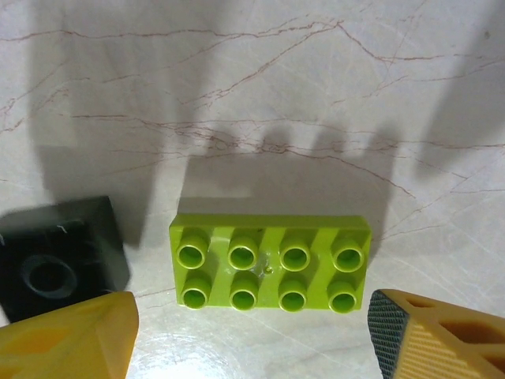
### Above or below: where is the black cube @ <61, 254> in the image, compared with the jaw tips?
above

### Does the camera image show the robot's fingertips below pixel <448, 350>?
no

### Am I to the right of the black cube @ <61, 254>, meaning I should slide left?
yes

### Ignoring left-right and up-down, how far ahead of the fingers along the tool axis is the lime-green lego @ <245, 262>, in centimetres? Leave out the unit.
1.0

